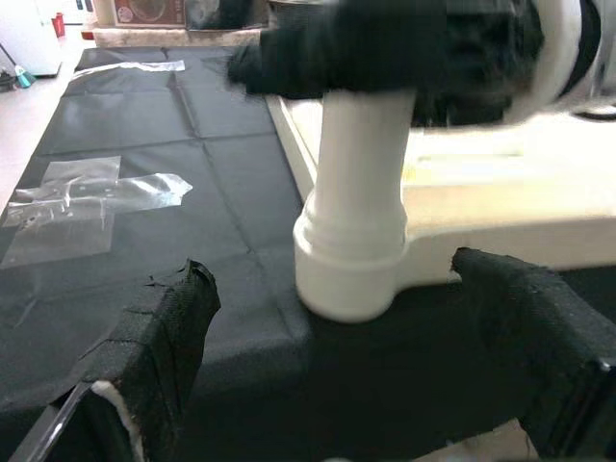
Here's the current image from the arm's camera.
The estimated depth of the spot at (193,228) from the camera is 26.0 centimetres.
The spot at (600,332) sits 6.2 centimetres from the camera.
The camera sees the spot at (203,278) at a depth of 9.5 centimetres.
